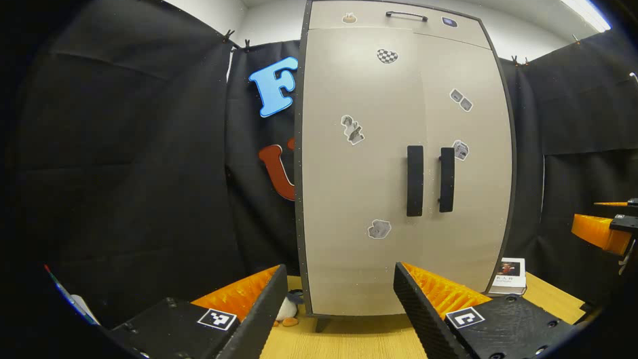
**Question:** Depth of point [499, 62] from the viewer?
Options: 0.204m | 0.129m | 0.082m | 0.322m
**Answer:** 0.322m

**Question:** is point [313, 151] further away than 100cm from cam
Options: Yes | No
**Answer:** No

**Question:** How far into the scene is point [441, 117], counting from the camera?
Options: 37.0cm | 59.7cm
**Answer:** 37.0cm

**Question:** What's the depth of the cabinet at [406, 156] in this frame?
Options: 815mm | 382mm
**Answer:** 382mm

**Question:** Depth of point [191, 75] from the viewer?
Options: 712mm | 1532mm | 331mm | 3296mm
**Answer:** 712mm

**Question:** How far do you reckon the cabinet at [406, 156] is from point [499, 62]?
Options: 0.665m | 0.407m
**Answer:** 0.407m

